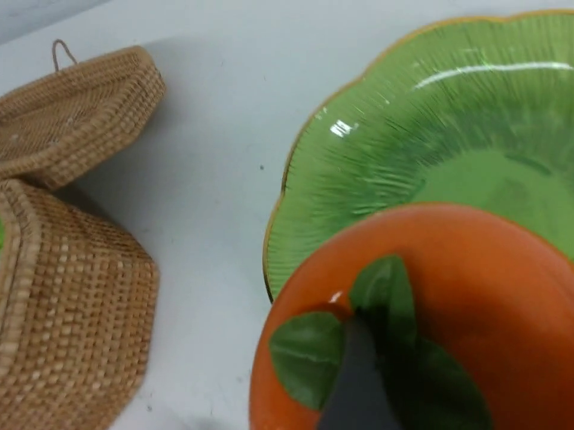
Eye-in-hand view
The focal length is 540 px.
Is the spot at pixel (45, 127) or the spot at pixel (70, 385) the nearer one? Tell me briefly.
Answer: The spot at pixel (70, 385) sits closer.
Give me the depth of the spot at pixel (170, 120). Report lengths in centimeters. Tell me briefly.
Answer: It's 50.5 cm away.
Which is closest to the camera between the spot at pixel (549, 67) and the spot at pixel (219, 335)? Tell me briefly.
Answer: That's the spot at pixel (549, 67).
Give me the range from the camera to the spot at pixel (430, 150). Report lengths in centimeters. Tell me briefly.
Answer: 35.1 cm or so.
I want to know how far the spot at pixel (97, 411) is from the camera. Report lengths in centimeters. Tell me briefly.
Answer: Estimated at 38.7 cm.
